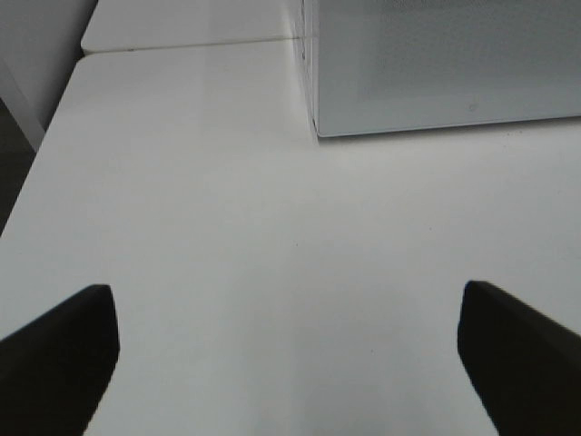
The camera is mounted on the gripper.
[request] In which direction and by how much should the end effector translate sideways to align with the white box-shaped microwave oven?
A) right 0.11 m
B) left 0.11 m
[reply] A)
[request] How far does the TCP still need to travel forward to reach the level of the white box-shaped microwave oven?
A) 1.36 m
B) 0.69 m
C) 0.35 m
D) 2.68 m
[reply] C)
